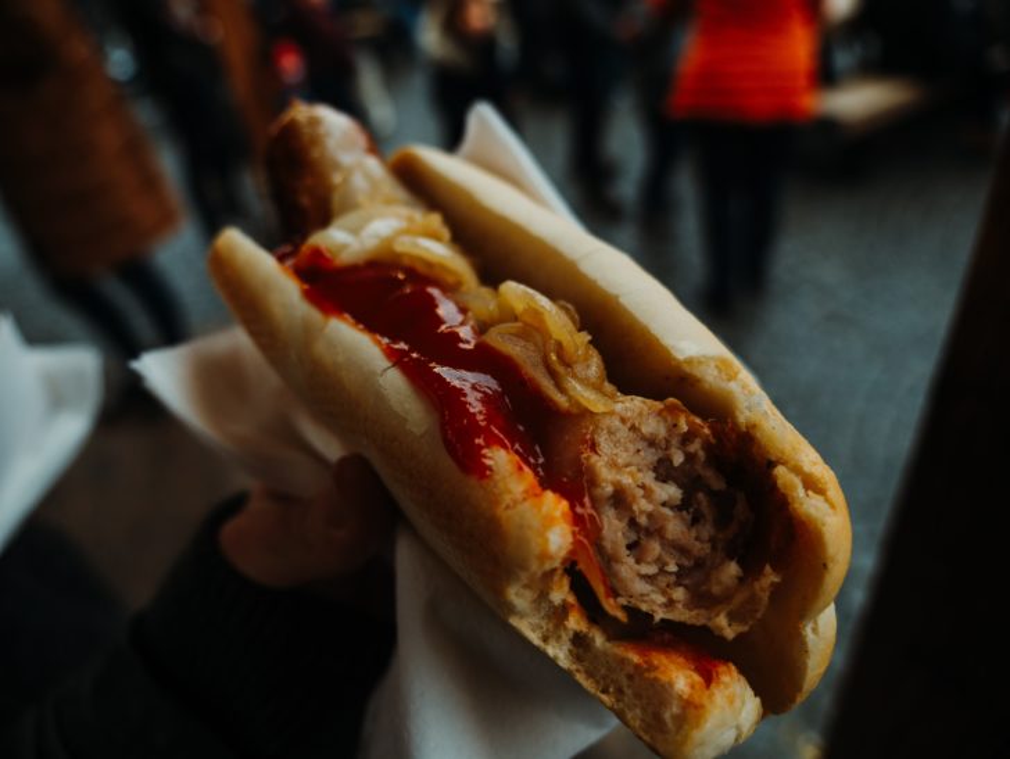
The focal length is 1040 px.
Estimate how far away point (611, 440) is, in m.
0.189
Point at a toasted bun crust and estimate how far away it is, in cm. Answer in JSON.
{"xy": [665, 372], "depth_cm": 20.0}
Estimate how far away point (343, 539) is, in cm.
21.2
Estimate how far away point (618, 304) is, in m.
0.209
